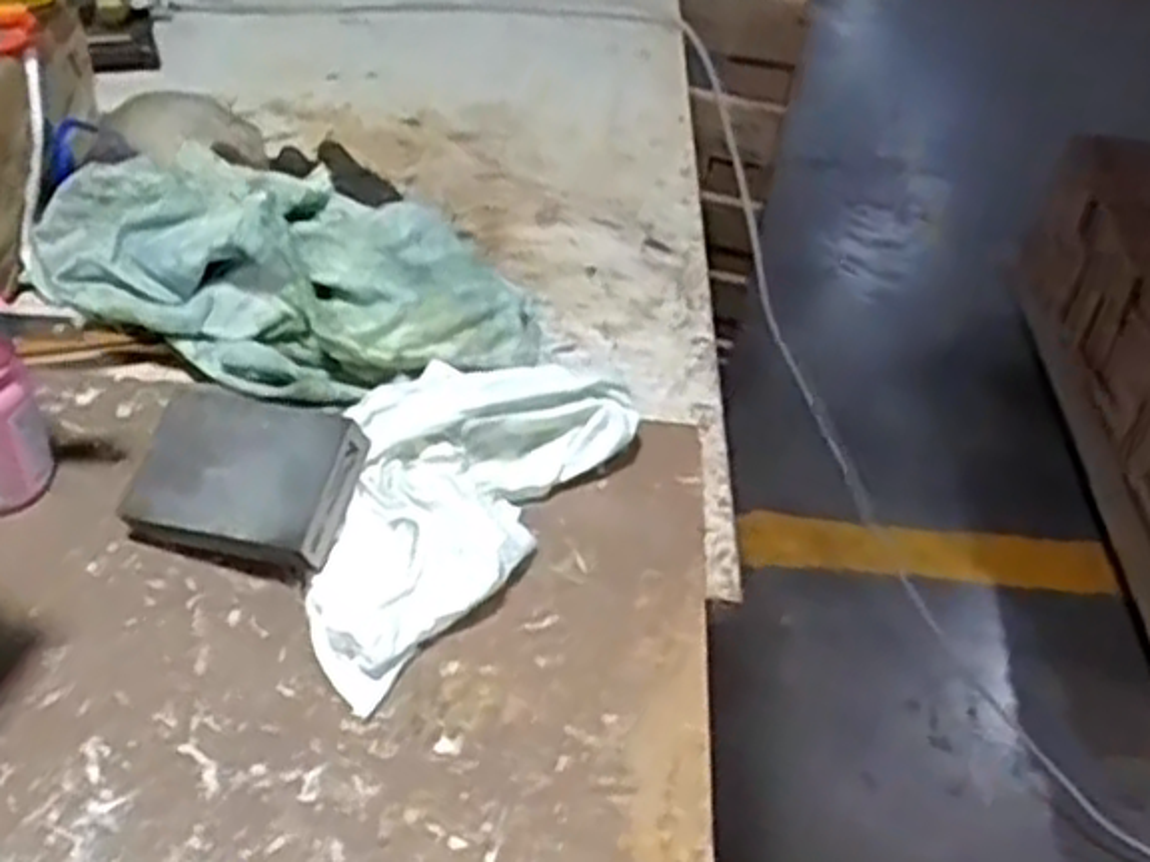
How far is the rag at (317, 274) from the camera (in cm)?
72.7
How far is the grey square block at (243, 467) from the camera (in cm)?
58.0
